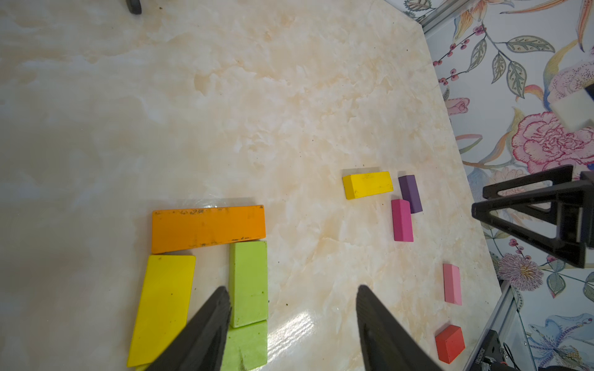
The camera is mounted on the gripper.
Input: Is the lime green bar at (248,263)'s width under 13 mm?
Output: no
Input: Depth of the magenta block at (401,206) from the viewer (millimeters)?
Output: 321 mm
